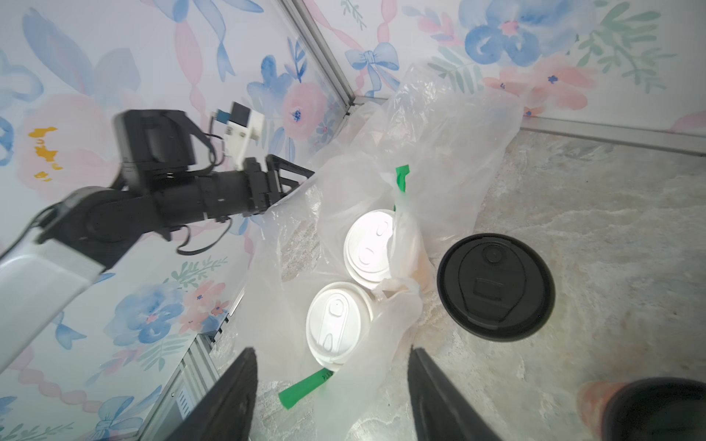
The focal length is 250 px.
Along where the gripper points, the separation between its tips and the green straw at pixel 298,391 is 7.4 cm.
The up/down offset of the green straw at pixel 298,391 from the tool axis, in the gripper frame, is 14.2 cm down.
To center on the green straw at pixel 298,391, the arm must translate left.
